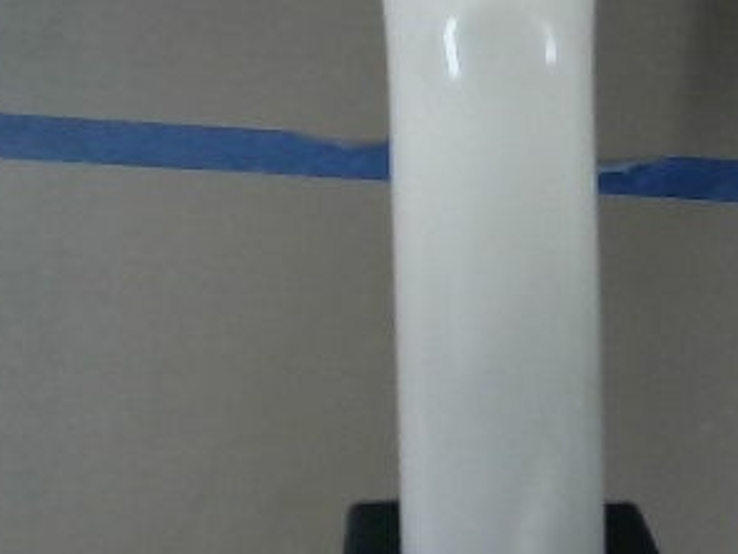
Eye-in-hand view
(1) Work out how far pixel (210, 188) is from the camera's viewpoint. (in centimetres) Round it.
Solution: That's 25 centimetres.
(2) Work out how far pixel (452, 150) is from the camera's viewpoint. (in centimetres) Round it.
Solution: That's 12 centimetres.
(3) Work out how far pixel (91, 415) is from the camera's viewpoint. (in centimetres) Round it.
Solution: That's 27 centimetres.
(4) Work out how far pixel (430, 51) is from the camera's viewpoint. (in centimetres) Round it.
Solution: That's 12 centimetres.
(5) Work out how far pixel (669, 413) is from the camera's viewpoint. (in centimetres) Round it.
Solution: That's 27 centimetres.
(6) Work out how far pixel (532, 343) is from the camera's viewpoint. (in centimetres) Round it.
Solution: That's 13 centimetres.
